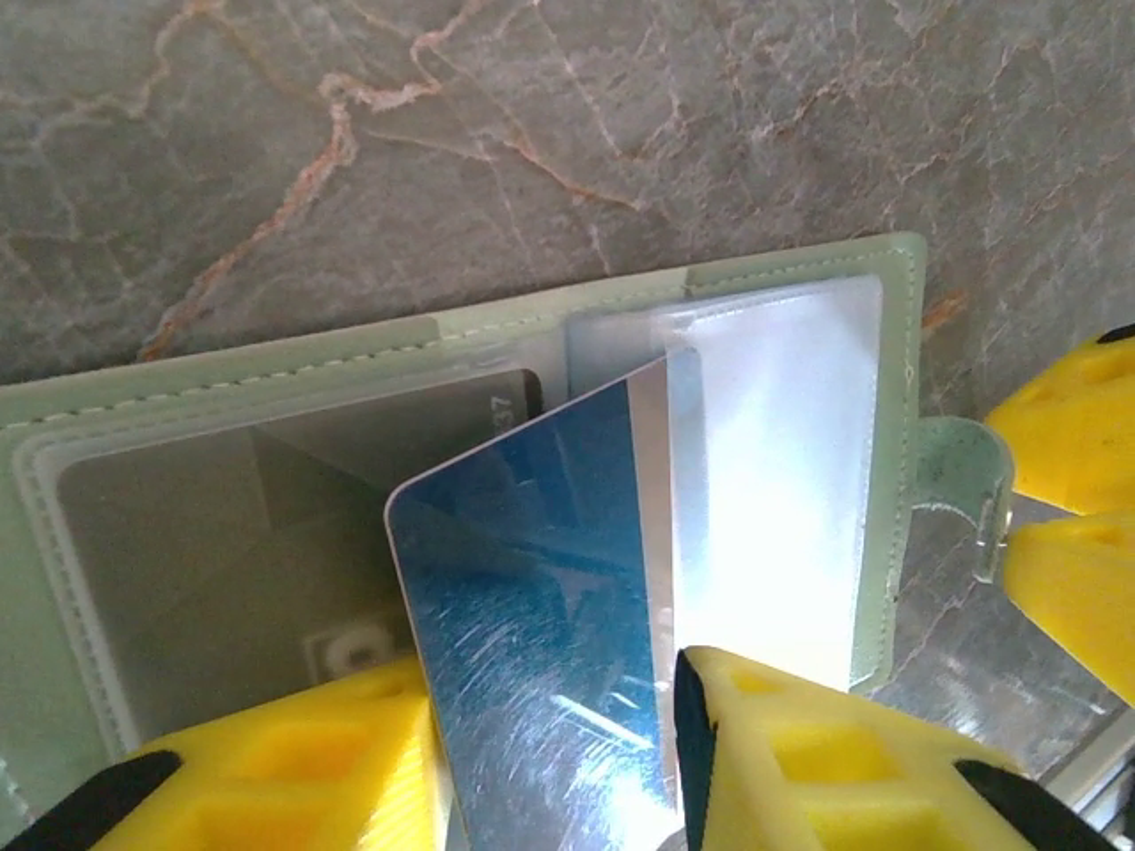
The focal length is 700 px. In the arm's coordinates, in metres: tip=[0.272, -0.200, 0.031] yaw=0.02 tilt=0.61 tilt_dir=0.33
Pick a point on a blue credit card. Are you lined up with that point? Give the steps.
Blue credit card: pixel (531, 585)
Where the gripper would land, going straight down: (567, 685)
Error right in the image ~ -0.006 m
Error up in the image ~ 0.017 m
Image right, in the arm's axes = (cos(yaw), sin(yaw)) = (cos(0.02), sin(0.02)) = (1.000, 0.020)
Image up, in the arm's axes = (-sin(yaw), cos(yaw)) = (-0.020, 1.000)
Move = error right * image right + error up * image up = -0.006 * (1.000, 0.020) + 0.017 * (-0.020, 1.000) = (-0.006, 0.017) m
Goal = tip + move = (0.272, -0.200) + (-0.006, 0.017) = (0.266, -0.183) m
Length of the move = sqrt((-0.006)**2 + 0.017**2) = 0.018 m
Lined up (within 0.02 m)? 0.018 < 0.02, so yes
